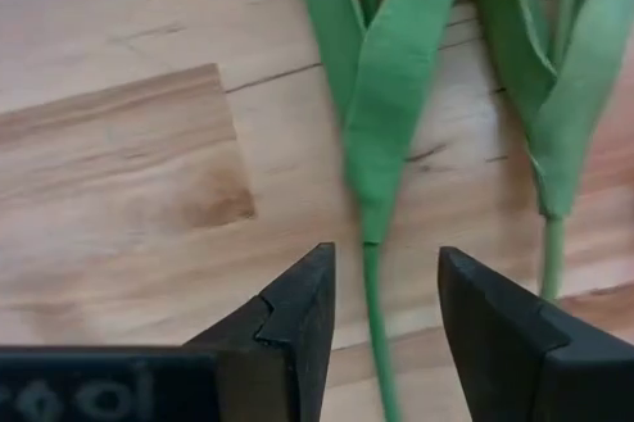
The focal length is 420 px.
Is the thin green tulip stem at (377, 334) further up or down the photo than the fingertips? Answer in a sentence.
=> The thin green tulip stem at (377, 334) is further down in the photo.
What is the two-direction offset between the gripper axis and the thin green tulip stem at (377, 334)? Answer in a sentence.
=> To aim the arm at the thin green tulip stem at (377, 334), jog it 3 millimeters to the left and 26 millimeters down.
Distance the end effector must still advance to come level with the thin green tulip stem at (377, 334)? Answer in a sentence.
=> The forward distance from the fingertips along the gripper's axis to the thin green tulip stem at (377, 334) is 5 millimeters.
